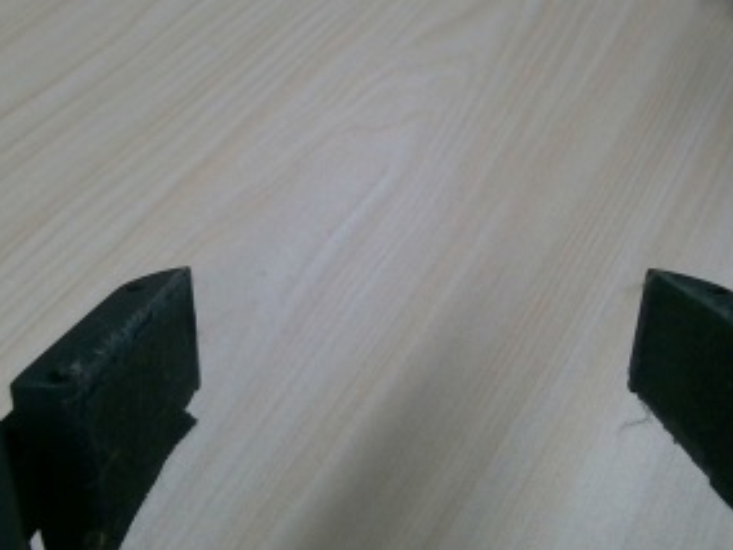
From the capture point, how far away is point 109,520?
0.07 metres

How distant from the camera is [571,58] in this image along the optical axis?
23.9 cm

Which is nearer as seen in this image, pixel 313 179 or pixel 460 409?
pixel 460 409

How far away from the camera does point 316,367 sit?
174mm

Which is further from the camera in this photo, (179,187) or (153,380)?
(179,187)

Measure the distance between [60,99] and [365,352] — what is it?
0.530 ft

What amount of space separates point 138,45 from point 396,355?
17.4cm

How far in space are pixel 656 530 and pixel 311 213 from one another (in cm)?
14.4

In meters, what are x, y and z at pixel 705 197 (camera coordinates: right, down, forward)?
(0.127, -0.029, 0.208)

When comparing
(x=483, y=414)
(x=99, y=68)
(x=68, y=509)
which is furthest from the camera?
(x=99, y=68)

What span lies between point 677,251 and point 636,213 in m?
0.02

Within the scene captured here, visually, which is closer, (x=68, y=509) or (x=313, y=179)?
(x=68, y=509)

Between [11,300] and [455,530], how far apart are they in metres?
0.16

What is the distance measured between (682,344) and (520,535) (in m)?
0.09

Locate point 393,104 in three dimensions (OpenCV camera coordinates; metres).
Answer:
(0.011, -0.069, 0.223)

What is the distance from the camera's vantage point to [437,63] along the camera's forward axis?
9.26 inches

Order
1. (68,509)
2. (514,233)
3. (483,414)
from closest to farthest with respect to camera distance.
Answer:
1. (68,509)
2. (483,414)
3. (514,233)

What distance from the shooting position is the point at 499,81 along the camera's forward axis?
9.10 inches

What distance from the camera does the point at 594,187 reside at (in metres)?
0.21

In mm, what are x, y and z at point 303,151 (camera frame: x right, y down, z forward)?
(-24, -47, 212)

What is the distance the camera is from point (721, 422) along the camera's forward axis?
0.256 feet

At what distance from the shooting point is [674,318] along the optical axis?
0.09 metres

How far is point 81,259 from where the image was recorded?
0.19 m
